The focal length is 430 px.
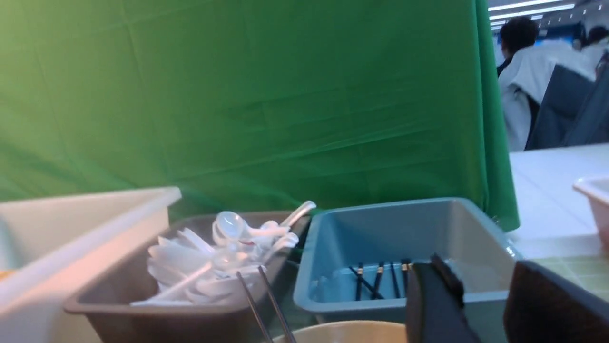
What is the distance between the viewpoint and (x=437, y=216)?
0.64m

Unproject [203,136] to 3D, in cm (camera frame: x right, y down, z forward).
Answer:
(-17.6, -6.9, 69.2)

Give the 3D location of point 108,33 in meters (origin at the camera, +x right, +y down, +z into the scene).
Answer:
(-0.314, -0.225, 0.667)

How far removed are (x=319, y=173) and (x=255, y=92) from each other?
0.516 feet

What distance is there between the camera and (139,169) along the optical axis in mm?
735

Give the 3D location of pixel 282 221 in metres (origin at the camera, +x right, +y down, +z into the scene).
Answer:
(-0.048, 0.067, 0.687)

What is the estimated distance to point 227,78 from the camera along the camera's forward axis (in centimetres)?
65.2

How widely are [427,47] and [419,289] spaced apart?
0.55 meters

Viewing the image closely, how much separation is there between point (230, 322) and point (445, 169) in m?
0.38

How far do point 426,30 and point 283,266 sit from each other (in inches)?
14.18

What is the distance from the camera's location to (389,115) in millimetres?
624

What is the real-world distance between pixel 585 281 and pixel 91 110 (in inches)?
30.38

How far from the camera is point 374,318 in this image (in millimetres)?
392

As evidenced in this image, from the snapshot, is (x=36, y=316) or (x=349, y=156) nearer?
(x=36, y=316)

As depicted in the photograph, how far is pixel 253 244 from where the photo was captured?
56.2 cm

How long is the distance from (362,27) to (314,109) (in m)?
0.13

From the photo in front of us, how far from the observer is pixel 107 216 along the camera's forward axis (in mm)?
726

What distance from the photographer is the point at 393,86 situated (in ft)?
2.00

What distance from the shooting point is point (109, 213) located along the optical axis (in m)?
0.72

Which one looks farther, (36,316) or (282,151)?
(282,151)
